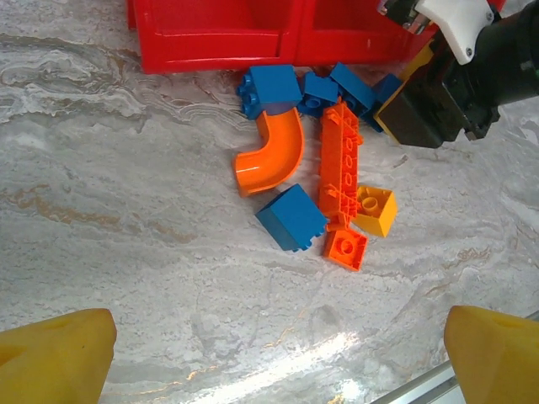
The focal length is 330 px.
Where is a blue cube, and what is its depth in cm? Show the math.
Pixel: (292, 217)
Edge pixels: (275, 197), (312, 242)
Apparent span = √((312 - 275)² + (242 - 197)²) = 58 px
Actual span ≈ 4.3 cm
Distance from the camera = focal length · actual span / apparent span = 330 · 4.3 / 58 = 24.5 cm
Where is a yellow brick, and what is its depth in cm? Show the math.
Pixel: (375, 209)
Edge pixels: (370, 234), (379, 188)
Apparent span = √((379 - 370)² + (234 - 188)²) = 47 px
Actual span ≈ 4.1 cm
Distance from the camera = focal length · actual span / apparent span = 330 · 4.1 / 47 = 28.8 cm
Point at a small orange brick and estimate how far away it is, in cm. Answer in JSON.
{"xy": [346, 248], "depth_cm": 28.4}
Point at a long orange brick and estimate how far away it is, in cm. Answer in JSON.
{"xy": [341, 164], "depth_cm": 26.7}
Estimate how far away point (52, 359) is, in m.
0.07
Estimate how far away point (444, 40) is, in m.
0.25
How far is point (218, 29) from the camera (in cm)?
23.4
